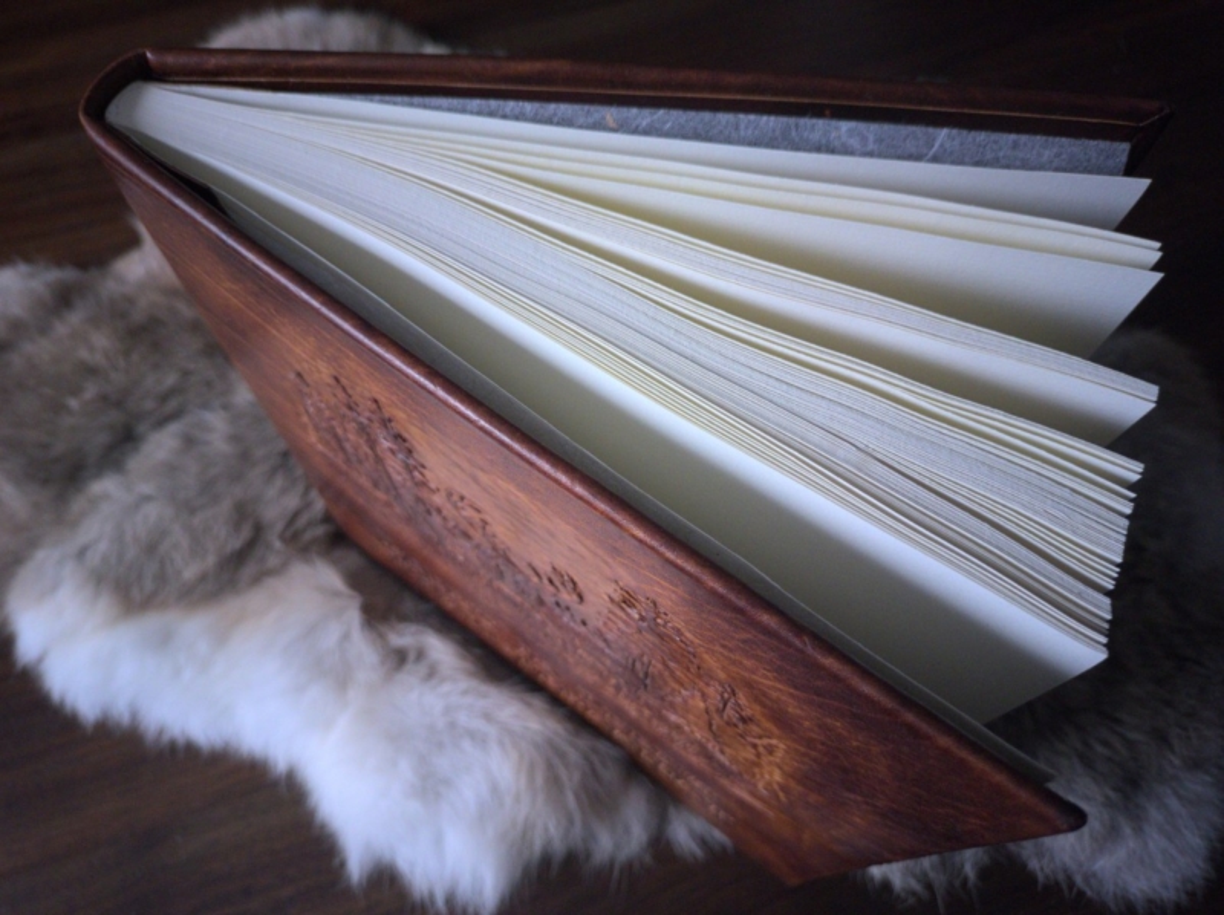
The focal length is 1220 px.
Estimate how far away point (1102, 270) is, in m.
0.164
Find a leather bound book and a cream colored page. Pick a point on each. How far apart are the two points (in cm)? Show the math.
Leather bound book: pixel (563, 525), depth ≈ 16.9 cm
Cream colored page: pixel (781, 162), depth ≈ 17.7 cm
Difference in the image plane ≈ 6.1 cm
Depth difference = 17.7 - 16.9 = 0.8 cm
Straight-line distance = √(difference in the image plane² + depth difference²) = √(6.1² + 0.8²) = 6.2 cm
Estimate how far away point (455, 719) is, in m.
0.235
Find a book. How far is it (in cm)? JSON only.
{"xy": [713, 384], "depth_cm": 16.2}
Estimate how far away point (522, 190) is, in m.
0.170
